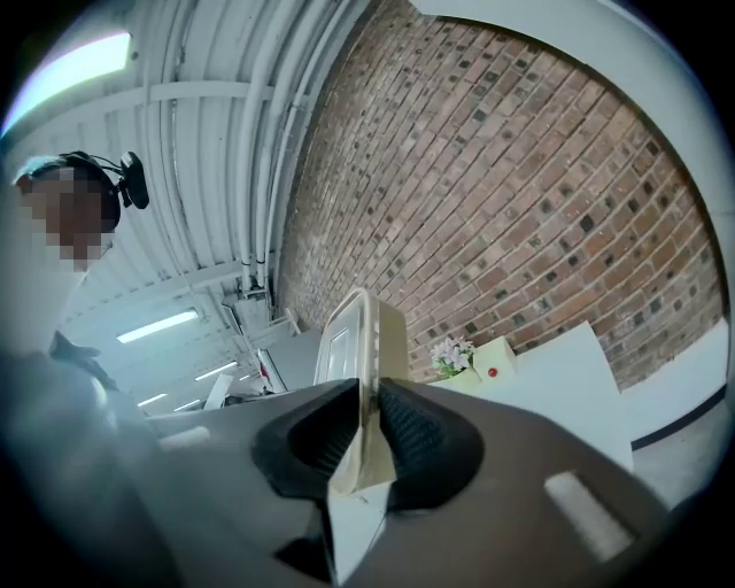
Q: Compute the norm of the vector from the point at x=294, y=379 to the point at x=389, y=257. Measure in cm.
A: They're about 114.7 centimeters apart.
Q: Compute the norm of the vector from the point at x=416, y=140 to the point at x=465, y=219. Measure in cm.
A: They're about 37.7 centimeters apart.
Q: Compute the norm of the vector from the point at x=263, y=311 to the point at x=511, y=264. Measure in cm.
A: They're about 340.3 centimeters apart.
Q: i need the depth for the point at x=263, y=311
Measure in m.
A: Depth: 2.882 meters.
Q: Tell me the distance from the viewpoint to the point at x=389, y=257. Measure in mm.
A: 825 millimeters, roughly.
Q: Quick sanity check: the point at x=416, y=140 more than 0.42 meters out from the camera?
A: Yes
